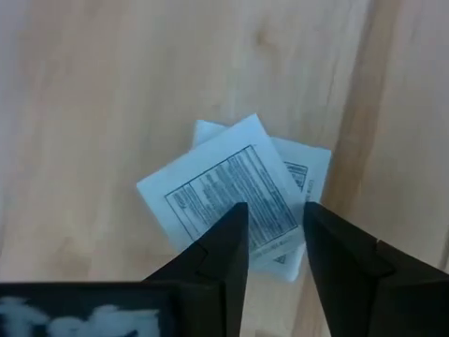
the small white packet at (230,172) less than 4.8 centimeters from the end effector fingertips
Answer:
Yes.
